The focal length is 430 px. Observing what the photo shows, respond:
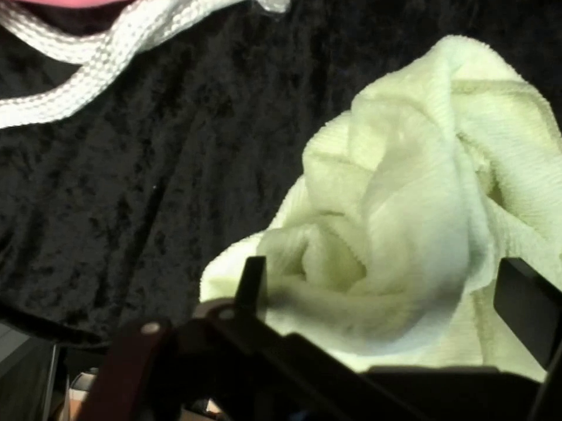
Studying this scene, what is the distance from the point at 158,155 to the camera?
23.0 centimetres

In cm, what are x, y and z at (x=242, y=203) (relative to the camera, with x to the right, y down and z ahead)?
(-2.1, -0.4, 23.2)

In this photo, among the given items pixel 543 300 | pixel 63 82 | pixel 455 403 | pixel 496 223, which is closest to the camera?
pixel 455 403

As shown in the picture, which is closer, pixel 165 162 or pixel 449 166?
pixel 449 166

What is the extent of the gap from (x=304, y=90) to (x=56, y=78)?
0.12 meters

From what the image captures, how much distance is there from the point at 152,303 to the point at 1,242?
0.09 m

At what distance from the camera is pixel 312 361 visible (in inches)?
3.49

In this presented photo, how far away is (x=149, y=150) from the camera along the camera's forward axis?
0.23 meters

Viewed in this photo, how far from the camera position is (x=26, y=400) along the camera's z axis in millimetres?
997

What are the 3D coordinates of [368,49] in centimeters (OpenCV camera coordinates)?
(4.1, -7.5, 19.9)

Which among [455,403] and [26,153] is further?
[26,153]

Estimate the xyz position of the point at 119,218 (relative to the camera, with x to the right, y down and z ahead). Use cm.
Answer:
(-9.0, 0.4, 24.5)

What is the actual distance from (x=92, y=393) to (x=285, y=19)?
17.4 cm

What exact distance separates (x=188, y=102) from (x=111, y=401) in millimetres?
163

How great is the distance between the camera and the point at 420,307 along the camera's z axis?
0.14 m

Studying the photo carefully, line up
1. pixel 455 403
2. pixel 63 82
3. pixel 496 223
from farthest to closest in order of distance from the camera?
pixel 63 82 → pixel 496 223 → pixel 455 403

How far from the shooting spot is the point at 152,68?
21.7 cm

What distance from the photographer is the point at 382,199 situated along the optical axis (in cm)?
14.5

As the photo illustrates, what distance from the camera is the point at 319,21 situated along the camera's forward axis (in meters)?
0.20

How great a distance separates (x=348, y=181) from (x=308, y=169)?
22 millimetres

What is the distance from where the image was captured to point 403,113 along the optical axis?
0.513ft

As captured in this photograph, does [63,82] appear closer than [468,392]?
No

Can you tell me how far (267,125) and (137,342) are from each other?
0.455ft
